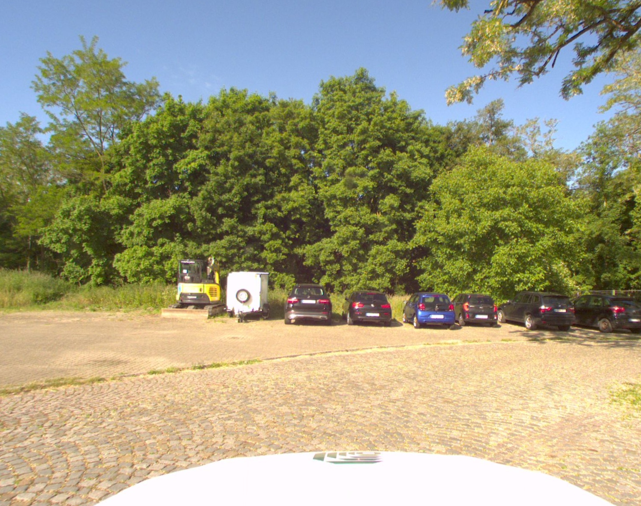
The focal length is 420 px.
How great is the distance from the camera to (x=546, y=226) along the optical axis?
24615 mm

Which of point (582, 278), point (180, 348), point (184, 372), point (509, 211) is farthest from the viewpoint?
point (582, 278)

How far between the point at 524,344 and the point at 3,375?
1262cm

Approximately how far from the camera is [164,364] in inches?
320

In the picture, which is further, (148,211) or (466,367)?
(148,211)

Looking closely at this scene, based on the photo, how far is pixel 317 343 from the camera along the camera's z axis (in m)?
11.2

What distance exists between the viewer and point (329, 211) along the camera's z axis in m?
30.8

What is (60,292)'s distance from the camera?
74.5 ft

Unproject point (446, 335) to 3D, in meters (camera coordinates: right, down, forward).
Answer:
(4.44, 2.85, 14.19)

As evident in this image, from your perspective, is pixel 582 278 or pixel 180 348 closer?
pixel 180 348

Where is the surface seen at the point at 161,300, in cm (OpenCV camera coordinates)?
(-795, 242, 2121)

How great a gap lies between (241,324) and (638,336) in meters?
15.7

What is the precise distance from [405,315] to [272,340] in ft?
29.2

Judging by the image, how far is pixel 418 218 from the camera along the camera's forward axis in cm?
3249

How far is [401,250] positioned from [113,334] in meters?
22.0

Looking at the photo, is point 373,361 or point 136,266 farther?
point 136,266

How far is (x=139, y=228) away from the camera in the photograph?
28.4 meters

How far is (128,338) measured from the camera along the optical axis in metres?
11.8

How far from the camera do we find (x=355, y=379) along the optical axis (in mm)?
6767

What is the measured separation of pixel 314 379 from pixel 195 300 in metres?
13.2

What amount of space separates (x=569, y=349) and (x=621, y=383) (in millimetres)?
4362

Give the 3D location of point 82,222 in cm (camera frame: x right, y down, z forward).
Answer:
(-1541, -188, 2832)

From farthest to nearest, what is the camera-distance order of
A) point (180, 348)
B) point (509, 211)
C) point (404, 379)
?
point (509, 211), point (180, 348), point (404, 379)
